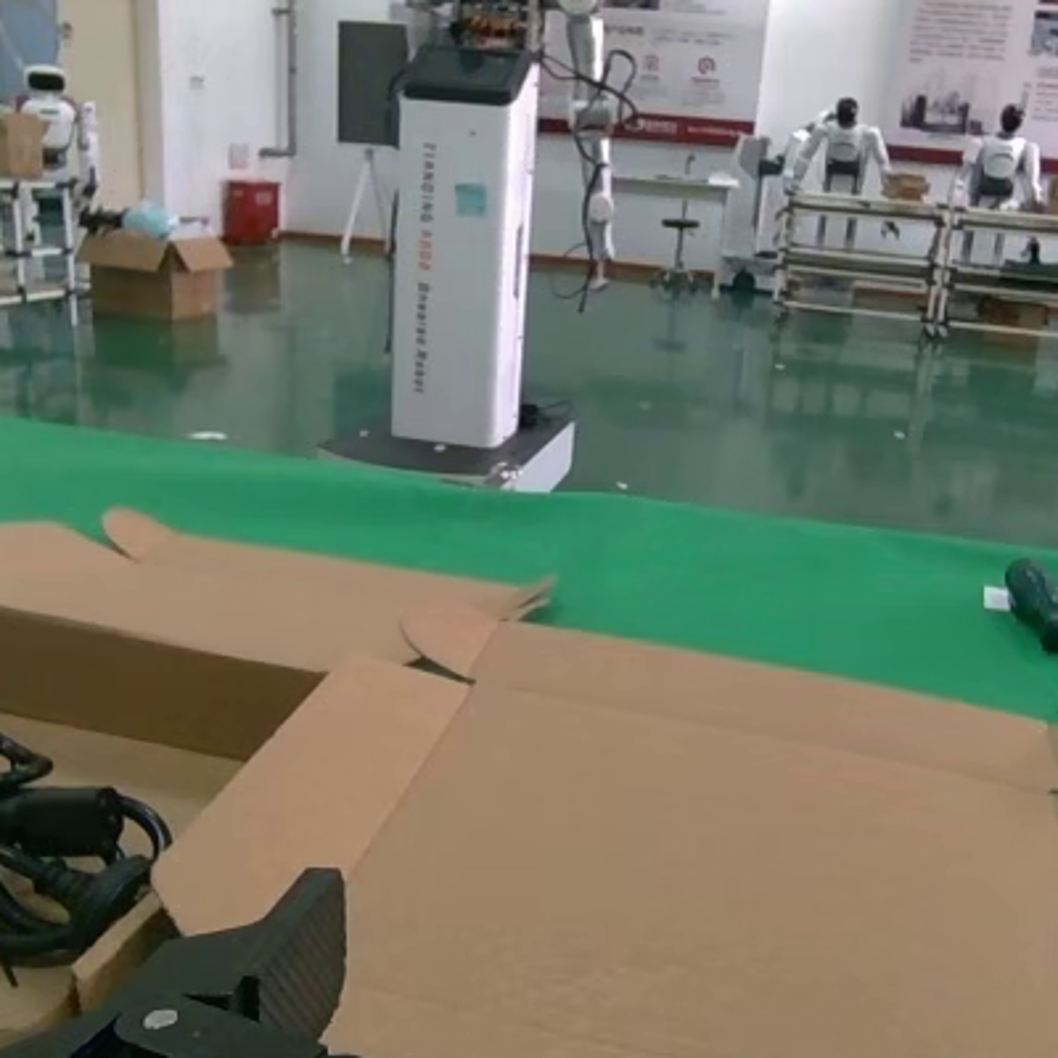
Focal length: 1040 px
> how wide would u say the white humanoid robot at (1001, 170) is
45.2cm
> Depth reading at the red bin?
677.8cm
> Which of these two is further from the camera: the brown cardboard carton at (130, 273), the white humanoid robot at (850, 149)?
The white humanoid robot
